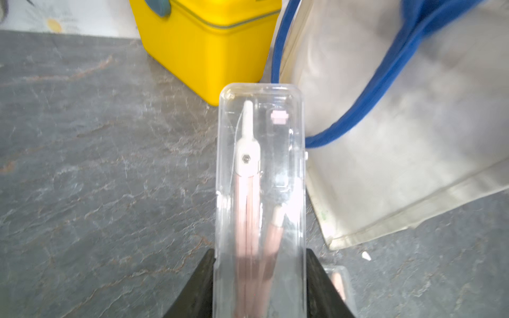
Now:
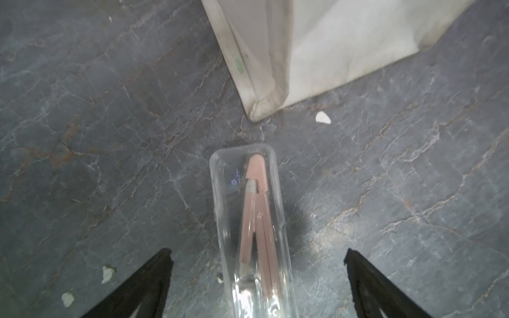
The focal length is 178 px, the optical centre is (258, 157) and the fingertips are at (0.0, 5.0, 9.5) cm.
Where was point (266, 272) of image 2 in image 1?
out of view
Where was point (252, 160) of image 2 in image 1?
[335, 276]
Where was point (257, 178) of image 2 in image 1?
[339, 289]
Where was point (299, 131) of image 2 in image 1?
[354, 261]
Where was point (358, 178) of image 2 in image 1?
[391, 302]
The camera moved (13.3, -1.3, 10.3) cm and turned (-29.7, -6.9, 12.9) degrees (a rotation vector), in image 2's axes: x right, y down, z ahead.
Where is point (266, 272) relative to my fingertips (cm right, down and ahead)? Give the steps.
Match in image 1: out of view, so can't triangulate
Depth by eye ≈ 12.4 cm
Right of the camera ≈ 0.6 cm
Down from the camera ≈ 7.5 cm
From the fingertips = (right, down, depth) - fingertips = (0.6, 7.5, 12.4) - (0.0, 5.0, 9.5) = (0.6, 2.5, 2.9) cm
If I closed now, would that point be between the fingertips? no
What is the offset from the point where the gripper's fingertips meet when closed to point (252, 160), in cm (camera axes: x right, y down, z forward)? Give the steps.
Match in image 1: (335, 276)
Lens distortion: small
With the camera's turn undone = (335, 276) rotated by (29.7, 6.9, -12.9) degrees = (361, 154)
Parallax in x = 361 - 252 = 109 px
Pixels from centre = 361 - 258 = 103 px
Depth = (focal length · move right - pixels from centre · move ahead) / parallax = (178 · 13.3 - 103 · 10.3) / 109 = (2367.4 - 1060.9) / 109 = 1306.5 / 109 = 12.0 cm
Right of the camera = (x - centre x) · depth / focal length = (252 - 258) · 12.0 / 178 = -0.4 cm
Down from the camera = (y - centre y) · depth / focal length = (160 - 157) · 12.0 / 178 = 0.2 cm
From the fingertips = (right, down, depth) - fingertips = (-0.4, 0.2, 12.0) - (0.0, 5.0, 9.5) = (-0.4, -4.8, 2.5) cm
If I closed now, would that point be between the fingertips? no
